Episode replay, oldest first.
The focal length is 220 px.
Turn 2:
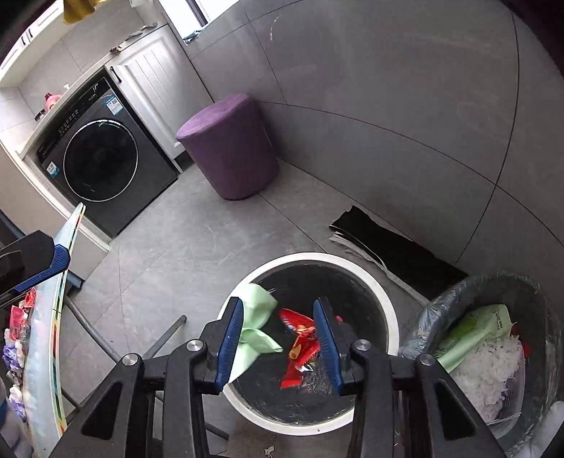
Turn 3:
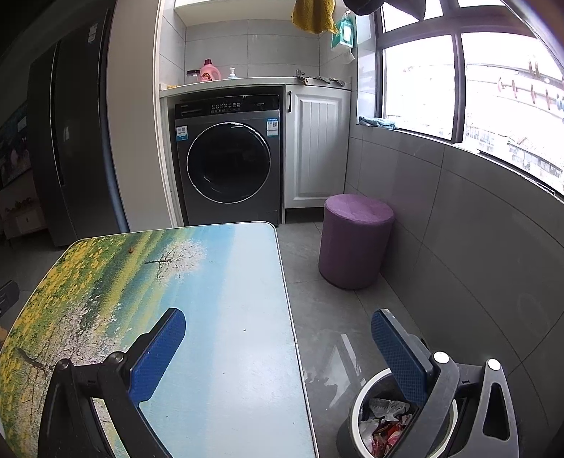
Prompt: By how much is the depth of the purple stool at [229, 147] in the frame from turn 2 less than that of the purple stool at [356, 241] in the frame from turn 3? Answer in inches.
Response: 4.5 inches

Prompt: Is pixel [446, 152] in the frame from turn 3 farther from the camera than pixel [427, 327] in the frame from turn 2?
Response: yes

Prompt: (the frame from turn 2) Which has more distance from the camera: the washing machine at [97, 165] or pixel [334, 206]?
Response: the washing machine at [97, 165]

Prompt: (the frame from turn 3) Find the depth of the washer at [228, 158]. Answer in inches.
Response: 46.4 inches

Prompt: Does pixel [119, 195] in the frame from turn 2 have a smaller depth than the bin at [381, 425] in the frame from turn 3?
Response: no

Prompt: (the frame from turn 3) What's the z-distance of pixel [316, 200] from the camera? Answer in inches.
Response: 57.0 inches

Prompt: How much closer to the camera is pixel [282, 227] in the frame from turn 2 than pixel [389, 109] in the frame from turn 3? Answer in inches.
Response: 12.5 inches

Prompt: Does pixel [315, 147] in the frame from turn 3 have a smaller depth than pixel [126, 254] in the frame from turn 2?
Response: no

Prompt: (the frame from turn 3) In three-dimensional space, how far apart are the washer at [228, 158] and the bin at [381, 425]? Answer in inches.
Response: 52.3 inches

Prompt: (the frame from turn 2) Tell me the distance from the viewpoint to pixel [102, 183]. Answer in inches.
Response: 37.2 inches

